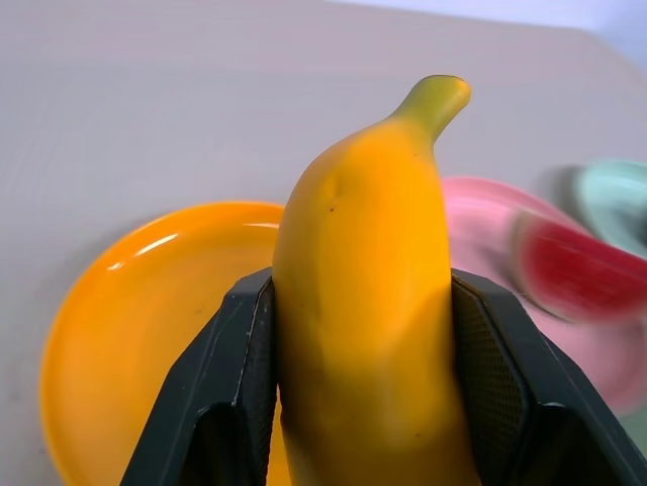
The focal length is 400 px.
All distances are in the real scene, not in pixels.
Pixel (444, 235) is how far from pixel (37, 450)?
202 millimeters

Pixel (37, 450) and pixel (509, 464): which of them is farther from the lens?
Pixel (37, 450)

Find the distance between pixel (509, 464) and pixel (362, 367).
27 millimeters

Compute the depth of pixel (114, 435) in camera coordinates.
184 millimeters

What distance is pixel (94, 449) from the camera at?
177 millimeters

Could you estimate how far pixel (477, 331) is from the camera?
73 millimeters

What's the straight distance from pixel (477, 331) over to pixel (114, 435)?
183 millimeters

